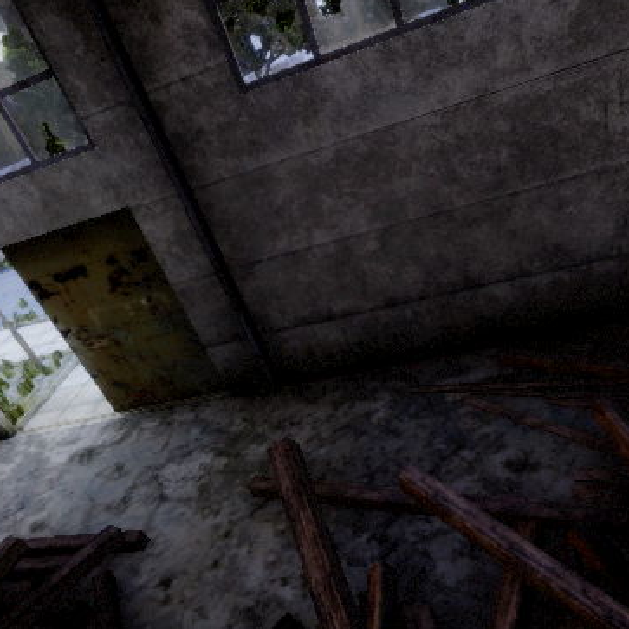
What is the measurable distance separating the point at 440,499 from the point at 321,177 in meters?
5.13

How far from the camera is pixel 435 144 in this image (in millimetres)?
7953

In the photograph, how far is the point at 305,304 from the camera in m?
9.53

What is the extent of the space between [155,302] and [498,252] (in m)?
5.99

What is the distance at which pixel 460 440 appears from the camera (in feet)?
25.1

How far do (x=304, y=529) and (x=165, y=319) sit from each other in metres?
6.73

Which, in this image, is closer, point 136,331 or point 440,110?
point 440,110

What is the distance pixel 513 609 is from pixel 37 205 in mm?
9054

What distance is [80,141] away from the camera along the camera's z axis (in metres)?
28.9

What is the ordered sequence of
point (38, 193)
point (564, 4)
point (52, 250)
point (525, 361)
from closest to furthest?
1. point (564, 4)
2. point (525, 361)
3. point (38, 193)
4. point (52, 250)

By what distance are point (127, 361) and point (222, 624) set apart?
6.16 m

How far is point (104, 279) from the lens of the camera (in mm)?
10261

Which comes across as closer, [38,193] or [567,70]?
[567,70]

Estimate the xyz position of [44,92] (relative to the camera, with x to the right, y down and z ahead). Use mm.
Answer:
(-12061, -9676, 27245)

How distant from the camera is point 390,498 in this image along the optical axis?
684 cm

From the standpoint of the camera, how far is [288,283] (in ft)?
30.8

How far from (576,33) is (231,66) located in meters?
4.33

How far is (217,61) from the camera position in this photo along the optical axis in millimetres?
7963

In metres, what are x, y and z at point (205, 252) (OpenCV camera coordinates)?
(-1.76, -0.95, 9.38)

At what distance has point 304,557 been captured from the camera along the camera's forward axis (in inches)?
172

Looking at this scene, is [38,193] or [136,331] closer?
[38,193]

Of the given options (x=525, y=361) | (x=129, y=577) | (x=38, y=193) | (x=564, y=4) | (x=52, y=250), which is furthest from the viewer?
(x=52, y=250)

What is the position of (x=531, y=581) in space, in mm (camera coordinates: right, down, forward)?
(1833, 2251, 4324)
